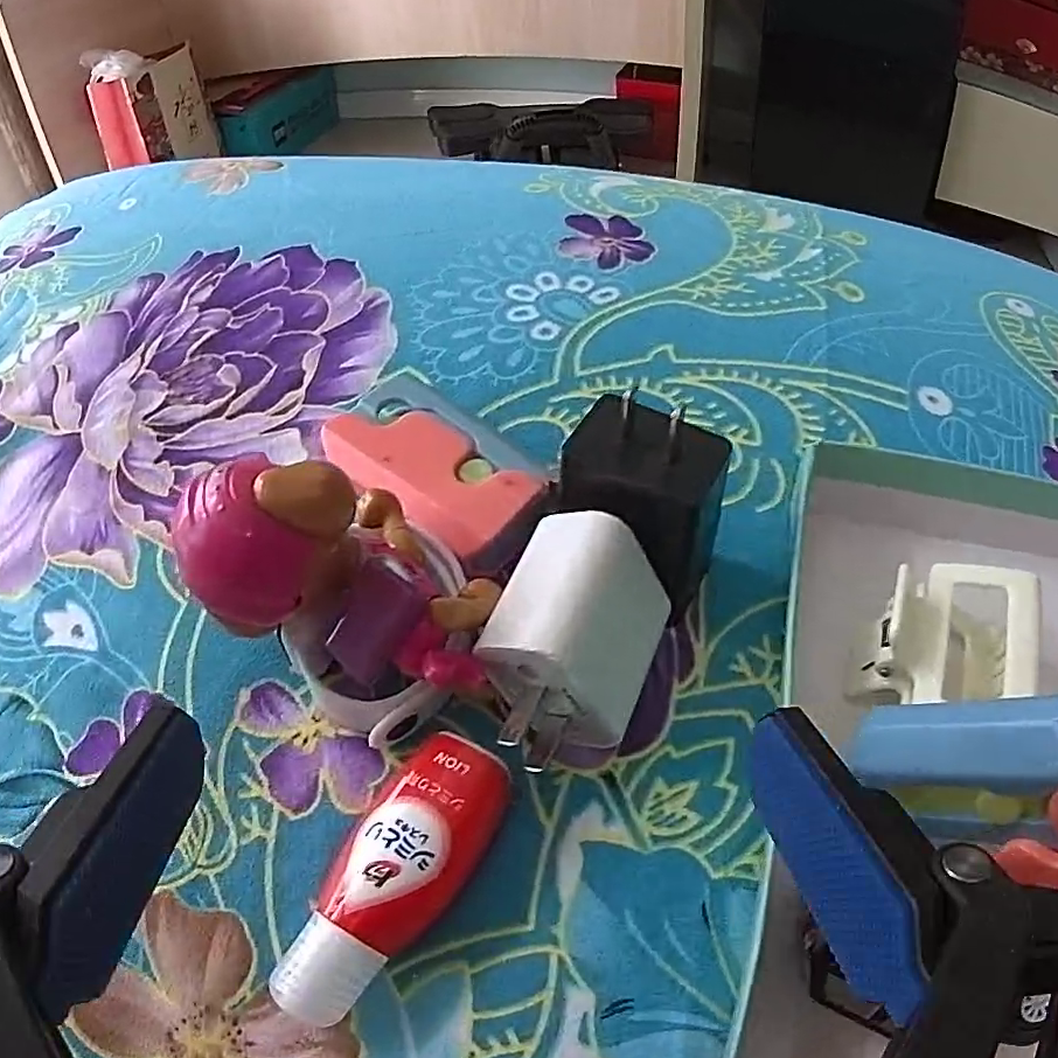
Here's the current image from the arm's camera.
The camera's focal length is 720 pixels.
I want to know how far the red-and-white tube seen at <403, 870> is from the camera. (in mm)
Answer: About 140 mm from the camera.
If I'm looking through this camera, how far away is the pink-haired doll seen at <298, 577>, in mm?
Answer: Around 145 mm.
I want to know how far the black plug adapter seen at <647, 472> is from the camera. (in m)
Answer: About 0.168 m.
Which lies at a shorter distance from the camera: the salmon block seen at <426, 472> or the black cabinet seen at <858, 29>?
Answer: The closer one is the salmon block.
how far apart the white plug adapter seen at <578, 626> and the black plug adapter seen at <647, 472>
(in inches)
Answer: 1.7 in
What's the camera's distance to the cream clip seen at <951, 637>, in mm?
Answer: The depth is 149 mm.
